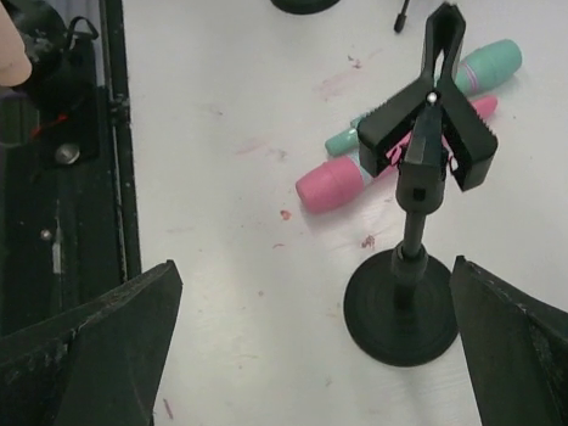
### Checking alignment with the clip stand at <399, 312>: does the arm go left or right?
(1) right (2) left
1

### What is the distance that the fingertips are from the teal microphone at <491, 63>?
(1) 0.095 meters (2) 0.956 meters (3) 0.204 meters (4) 0.442 meters
4

### The pink microphone at <337, 181>, left or right of the fingertips, and how much?
right 0.011 meters

### Along the viewing direction, how far away is the clip stand at <399, 312>?
(1) 0.435 meters (2) 0.269 meters (3) 0.703 meters
1

### From the camera, how far is the pink microphone at <337, 181>?
(1) 0.469 meters (2) 0.226 meters
1

